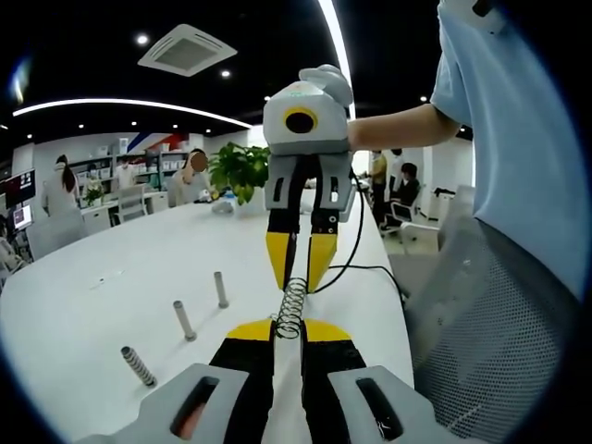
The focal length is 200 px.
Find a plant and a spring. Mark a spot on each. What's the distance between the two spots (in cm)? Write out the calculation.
Plant: pixel (239, 166), depth ≈ 73.7 cm
Spring: pixel (289, 319), depth ≈ 11.5 cm
Offset across the image ≈ 37.1 cm
Depth offset = 73.7 − 11.5 = 62.2 cm
Straight-line distance = √(offset across the image² + depth offset²) = √(37.1² + 62.2²) = 72.4 cm
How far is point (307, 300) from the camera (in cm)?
29.3
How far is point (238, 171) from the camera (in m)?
0.737
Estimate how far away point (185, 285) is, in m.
0.319
